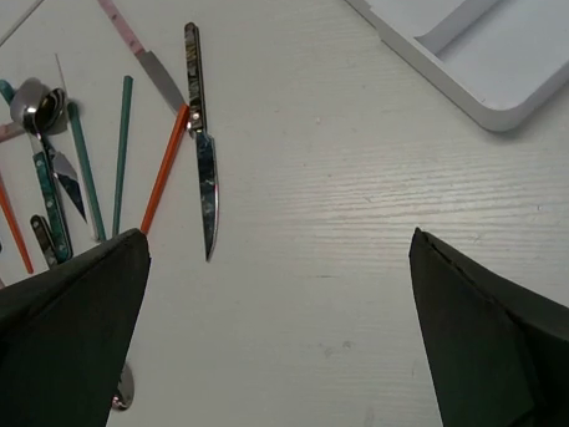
In the depth comparison of the spot at (504, 158) and the spot at (223, 288), the closer one is the spot at (504, 158).
Measured from the camera, the spot at (550, 245) is 32.6 cm away.
The photo places the spot at (309, 367) at a depth of 37.0 cm.
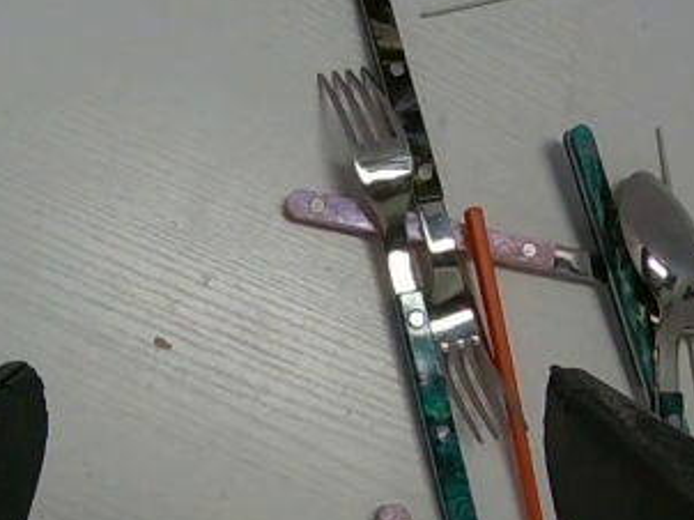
In the depth comparison of the spot at (617, 125) and the spot at (180, 219), the closer one is the spot at (180, 219).
Measured from the camera, the spot at (568, 277) is 39.1 cm away.
The photo places the spot at (88, 83) at a depth of 34.9 cm.
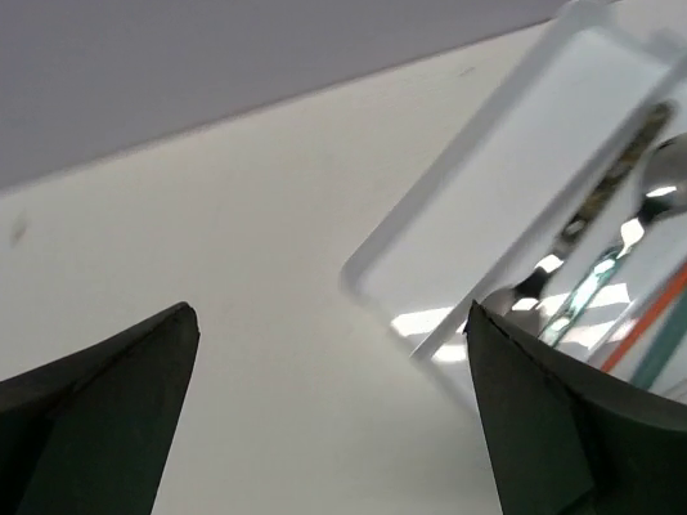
Measured from the camera, the spot at (55, 59) is 36.6 cm away.
The photo places the spot at (351, 81) at a depth of 43.4 cm.
